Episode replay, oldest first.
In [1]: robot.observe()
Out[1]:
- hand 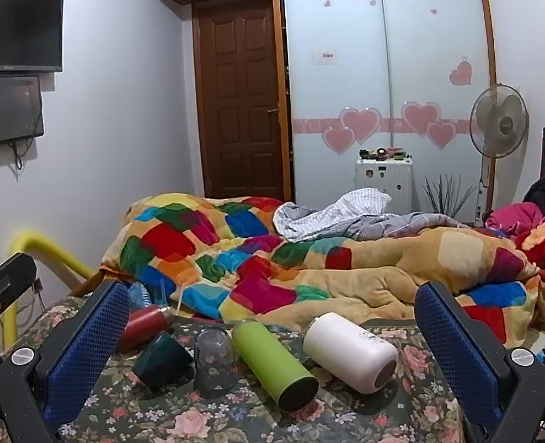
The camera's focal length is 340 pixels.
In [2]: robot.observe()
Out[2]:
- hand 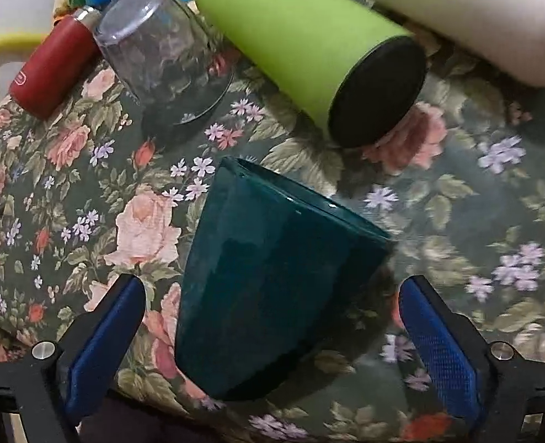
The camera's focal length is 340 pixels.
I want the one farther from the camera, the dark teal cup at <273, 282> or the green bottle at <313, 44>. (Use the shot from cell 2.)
The green bottle
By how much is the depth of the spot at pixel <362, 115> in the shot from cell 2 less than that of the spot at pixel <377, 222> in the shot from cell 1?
89.4cm
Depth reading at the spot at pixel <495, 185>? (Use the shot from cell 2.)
14.6cm
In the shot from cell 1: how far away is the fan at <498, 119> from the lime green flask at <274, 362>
177.1cm
